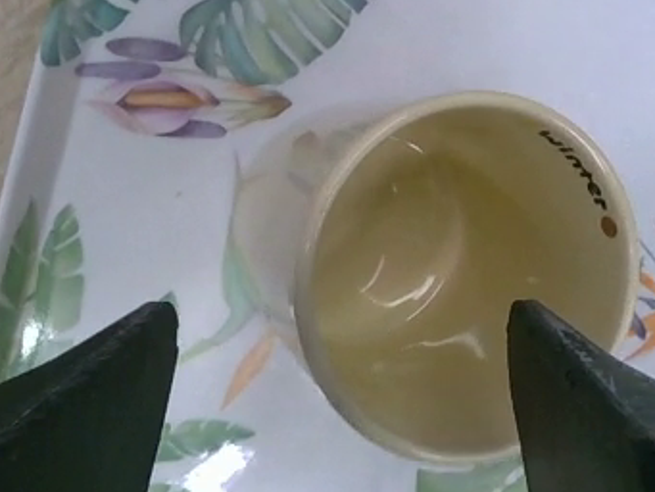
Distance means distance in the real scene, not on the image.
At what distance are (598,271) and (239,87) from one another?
12.2 cm

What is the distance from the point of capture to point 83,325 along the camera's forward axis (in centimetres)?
23.1

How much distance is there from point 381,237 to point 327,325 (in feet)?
0.11

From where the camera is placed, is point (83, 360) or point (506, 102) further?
point (506, 102)

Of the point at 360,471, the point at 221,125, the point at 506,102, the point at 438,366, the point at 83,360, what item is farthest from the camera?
the point at 360,471

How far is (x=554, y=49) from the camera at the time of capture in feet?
0.85

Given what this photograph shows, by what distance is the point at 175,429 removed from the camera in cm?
24.3

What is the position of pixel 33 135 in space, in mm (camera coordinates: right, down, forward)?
(-81, -31, 210)

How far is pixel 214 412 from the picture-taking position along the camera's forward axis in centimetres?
24.5

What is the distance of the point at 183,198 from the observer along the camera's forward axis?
23.4 cm

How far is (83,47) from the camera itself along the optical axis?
21.8 centimetres

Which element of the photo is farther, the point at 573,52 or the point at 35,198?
the point at 573,52

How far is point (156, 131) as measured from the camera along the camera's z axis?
229 mm

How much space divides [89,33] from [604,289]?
16.0cm

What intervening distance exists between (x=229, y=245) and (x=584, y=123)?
13.6 centimetres

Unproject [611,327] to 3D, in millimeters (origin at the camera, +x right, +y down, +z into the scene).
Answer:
(65, 19, 169)

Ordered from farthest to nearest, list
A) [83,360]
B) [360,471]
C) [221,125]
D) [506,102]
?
1. [360,471]
2. [221,125]
3. [506,102]
4. [83,360]

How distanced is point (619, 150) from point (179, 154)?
0.16 metres

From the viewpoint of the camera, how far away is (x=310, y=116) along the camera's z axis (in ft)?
0.79

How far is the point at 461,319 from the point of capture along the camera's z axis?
0.725ft

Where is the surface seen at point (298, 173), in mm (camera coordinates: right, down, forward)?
(-9, -23, 242)

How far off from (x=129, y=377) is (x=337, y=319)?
0.12m
